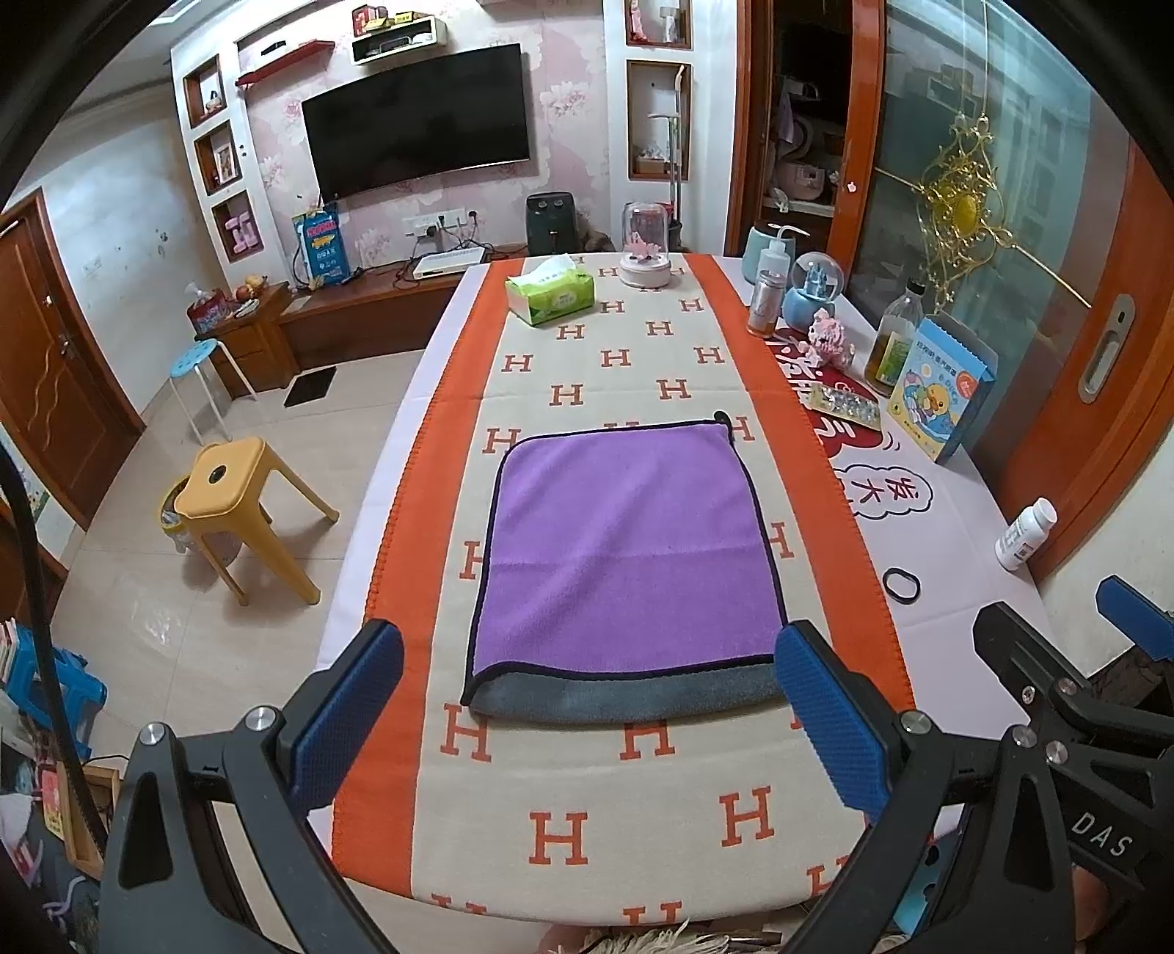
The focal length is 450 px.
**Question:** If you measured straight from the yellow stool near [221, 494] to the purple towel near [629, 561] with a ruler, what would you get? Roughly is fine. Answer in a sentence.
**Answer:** The purple towel near [629, 561] lies at a distance from the yellow stool near [221, 494] of about 1142mm.

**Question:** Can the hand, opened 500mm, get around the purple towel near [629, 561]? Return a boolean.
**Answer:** true

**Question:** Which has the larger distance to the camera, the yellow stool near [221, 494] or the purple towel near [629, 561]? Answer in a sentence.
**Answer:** Depth comparison of the yellow stool near [221, 494] and the purple towel near [629, 561]: the farther is the yellow stool.

